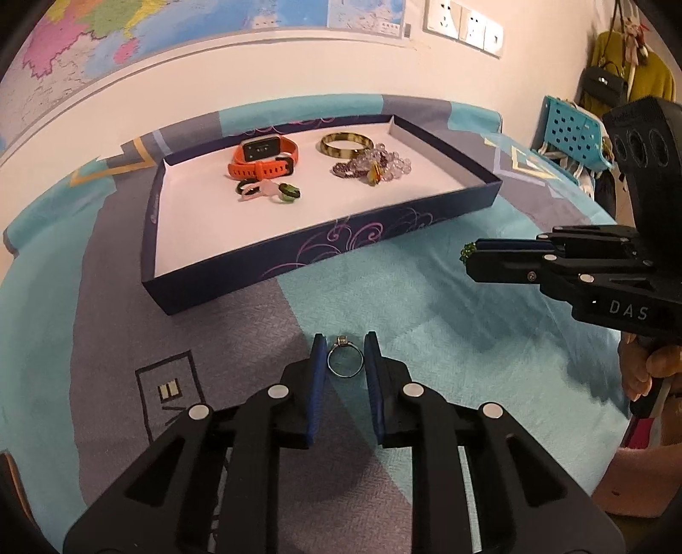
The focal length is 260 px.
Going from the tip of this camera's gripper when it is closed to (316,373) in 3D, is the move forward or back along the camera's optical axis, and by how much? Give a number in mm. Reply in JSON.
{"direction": "back", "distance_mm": 39}

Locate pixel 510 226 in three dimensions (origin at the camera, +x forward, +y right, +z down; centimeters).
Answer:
(21.2, 16.0, -4.6)

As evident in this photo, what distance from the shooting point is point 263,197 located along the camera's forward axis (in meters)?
0.208

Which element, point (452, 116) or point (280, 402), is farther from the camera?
point (452, 116)

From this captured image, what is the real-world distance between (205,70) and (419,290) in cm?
35.8

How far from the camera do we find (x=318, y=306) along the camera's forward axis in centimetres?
14.7

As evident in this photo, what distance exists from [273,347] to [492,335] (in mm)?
128

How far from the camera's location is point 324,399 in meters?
0.114

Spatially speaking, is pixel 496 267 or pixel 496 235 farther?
pixel 496 235

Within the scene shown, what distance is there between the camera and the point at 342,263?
16.8 centimetres

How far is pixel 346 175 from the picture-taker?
233mm

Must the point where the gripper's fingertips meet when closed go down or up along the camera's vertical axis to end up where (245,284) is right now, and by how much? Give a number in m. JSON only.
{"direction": "up", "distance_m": 0.029}

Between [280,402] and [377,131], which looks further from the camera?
[377,131]

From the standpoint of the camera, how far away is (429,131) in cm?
35.8

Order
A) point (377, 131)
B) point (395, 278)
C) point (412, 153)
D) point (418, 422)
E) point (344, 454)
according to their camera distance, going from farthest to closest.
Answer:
point (377, 131) > point (412, 153) > point (395, 278) > point (344, 454) > point (418, 422)

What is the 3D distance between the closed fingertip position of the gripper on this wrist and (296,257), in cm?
5.7

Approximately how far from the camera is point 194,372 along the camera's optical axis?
0.114 m

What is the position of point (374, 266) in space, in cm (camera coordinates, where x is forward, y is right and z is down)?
(16.8, 2.0, -0.5)

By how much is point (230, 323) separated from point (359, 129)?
0.282 m

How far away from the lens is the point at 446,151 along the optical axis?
0.849 ft

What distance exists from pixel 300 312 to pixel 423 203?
11.1cm

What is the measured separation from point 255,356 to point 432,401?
0.090 m

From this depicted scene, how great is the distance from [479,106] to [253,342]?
0.651 meters

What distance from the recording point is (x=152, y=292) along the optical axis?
0.114m

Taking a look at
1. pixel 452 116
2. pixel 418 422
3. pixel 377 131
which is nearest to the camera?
pixel 418 422

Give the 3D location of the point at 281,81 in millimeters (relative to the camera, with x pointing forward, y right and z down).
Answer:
(286, -86, -269)

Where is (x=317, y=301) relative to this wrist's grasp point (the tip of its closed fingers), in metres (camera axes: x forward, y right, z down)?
(0.018, -0.014, -0.019)
